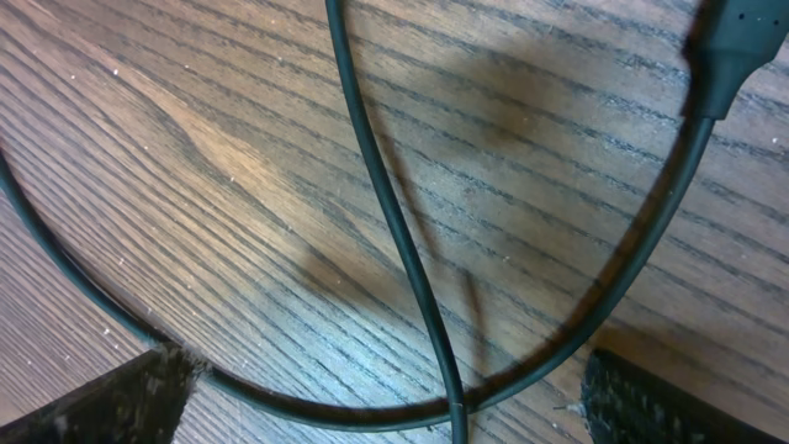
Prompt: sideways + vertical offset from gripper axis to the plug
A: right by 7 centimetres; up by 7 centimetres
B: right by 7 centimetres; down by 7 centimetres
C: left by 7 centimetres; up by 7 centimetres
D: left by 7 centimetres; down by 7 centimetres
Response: A

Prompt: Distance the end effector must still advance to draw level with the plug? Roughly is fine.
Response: 1 centimetre

